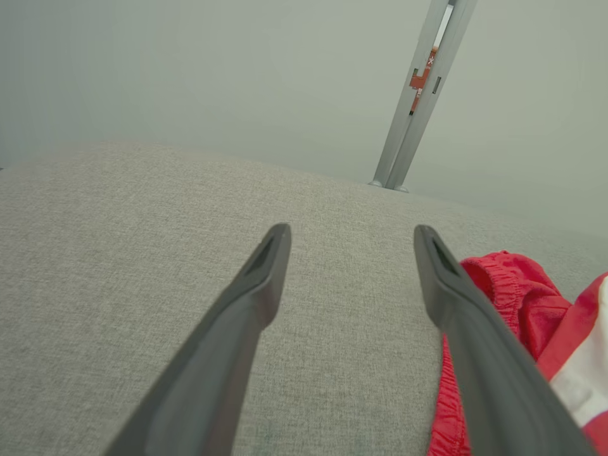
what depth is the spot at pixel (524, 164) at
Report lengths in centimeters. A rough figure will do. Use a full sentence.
The estimated depth of the spot at pixel (524, 164) from the camera is 68 centimeters.

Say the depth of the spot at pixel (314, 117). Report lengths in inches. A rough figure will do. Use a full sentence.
In camera coordinates, the spot at pixel (314, 117) has a depth of 26 inches.

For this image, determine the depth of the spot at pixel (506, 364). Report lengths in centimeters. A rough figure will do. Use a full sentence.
The spot at pixel (506, 364) lies at roughly 6 centimeters from the camera.

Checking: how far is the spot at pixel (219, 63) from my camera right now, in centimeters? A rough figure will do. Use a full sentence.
Along the camera's viewing axis, the spot at pixel (219, 63) is 62 centimeters out.

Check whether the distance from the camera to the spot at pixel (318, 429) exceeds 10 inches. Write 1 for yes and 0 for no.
0

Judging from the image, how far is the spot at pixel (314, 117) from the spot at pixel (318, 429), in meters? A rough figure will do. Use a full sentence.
The Euclidean distance from the spot at pixel (314, 117) to the spot at pixel (318, 429) measures 0.61 meters.

